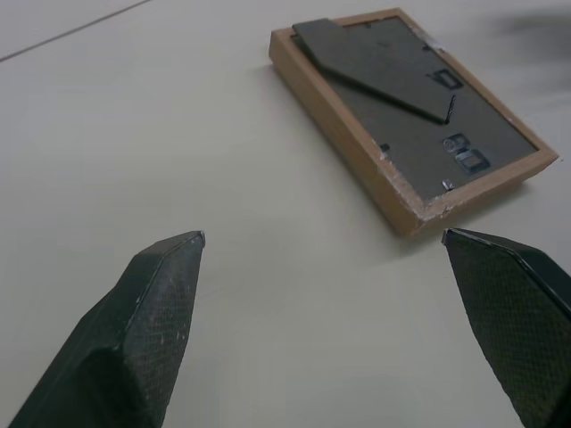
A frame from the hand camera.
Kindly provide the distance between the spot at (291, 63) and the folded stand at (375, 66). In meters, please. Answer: 0.058 metres
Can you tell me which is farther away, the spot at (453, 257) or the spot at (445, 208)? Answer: Looks like the spot at (445, 208).
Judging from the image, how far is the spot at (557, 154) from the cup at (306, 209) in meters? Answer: I'd need a view that shows the cup, and this one doesn't.
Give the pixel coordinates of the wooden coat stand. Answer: I can't see the wooden coat stand here.
